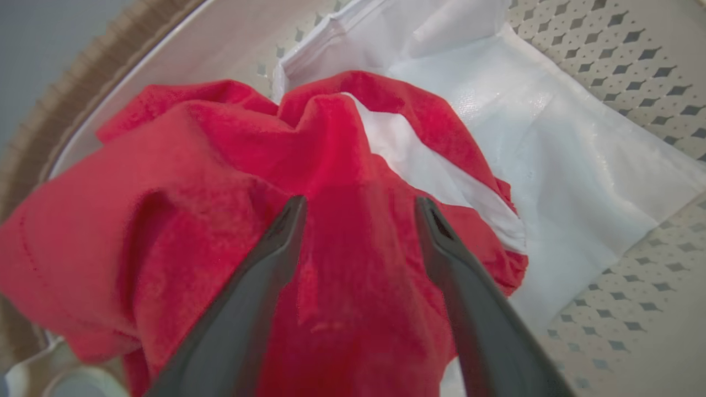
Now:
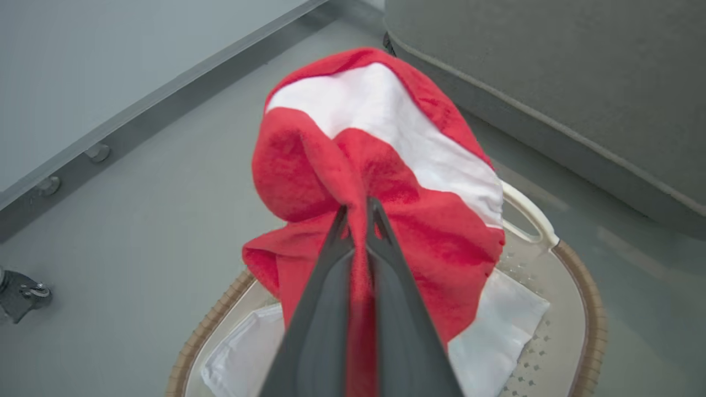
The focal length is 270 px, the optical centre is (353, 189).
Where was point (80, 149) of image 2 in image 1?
out of view
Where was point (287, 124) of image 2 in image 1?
moved
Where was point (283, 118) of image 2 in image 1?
moved
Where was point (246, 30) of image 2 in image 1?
out of view
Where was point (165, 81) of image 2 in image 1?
out of view
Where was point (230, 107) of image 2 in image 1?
out of view
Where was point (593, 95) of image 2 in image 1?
out of view
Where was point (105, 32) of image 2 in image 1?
out of view
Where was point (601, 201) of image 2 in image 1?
out of view
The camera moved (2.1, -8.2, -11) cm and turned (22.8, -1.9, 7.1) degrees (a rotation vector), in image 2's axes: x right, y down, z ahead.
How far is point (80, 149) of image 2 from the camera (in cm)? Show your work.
Same point in image 1: out of view, so can't triangulate
Depth ~ 39.7 cm
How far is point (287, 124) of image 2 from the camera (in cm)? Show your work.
Same point in image 1: it moved, so can't triangulate
Depth ~ 9.9 cm
